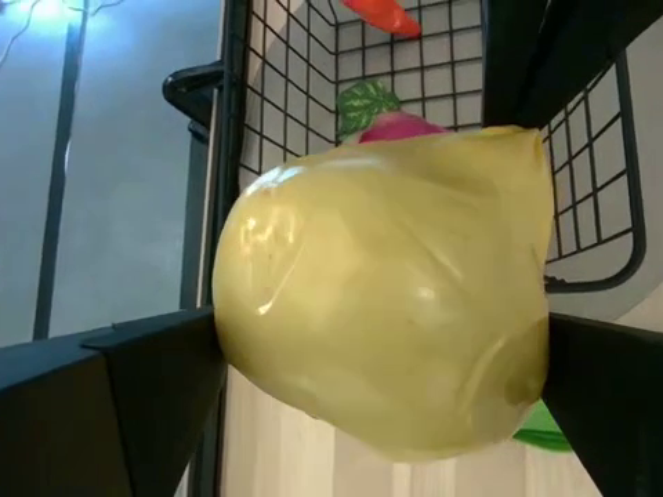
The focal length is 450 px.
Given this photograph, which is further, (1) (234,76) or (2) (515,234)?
(1) (234,76)

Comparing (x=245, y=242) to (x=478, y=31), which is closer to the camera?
(x=245, y=242)

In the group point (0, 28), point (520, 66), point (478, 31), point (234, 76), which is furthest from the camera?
point (0, 28)

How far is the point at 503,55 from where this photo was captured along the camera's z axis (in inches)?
4.35

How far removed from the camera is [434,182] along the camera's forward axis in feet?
0.285

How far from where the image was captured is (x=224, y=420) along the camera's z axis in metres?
0.386

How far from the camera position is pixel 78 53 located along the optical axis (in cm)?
174.6

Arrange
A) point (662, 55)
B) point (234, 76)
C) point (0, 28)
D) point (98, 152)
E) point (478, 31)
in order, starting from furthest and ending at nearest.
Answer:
point (0, 28)
point (98, 152)
point (234, 76)
point (478, 31)
point (662, 55)

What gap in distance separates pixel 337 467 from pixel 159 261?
1.218m

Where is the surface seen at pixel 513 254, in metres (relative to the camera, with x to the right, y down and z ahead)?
(0.036, 0.001, 0.088)

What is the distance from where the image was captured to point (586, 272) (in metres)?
0.314

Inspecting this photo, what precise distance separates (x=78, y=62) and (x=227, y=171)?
5.619 ft

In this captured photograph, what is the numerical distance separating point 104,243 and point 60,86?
70.9cm

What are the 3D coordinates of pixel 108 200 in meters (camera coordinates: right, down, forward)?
(-0.765, -0.163, 1.547)

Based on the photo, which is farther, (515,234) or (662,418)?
(515,234)

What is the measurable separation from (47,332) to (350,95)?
157.7 centimetres

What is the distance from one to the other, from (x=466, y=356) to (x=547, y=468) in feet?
0.934

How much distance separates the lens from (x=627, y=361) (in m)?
0.071

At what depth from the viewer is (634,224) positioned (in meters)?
0.201

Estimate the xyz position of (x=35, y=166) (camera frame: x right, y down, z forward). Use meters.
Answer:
(-1.119, -0.310, 1.703)

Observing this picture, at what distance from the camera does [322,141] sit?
402 millimetres

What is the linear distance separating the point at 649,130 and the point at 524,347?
31.6cm

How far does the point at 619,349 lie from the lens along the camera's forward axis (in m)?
0.073
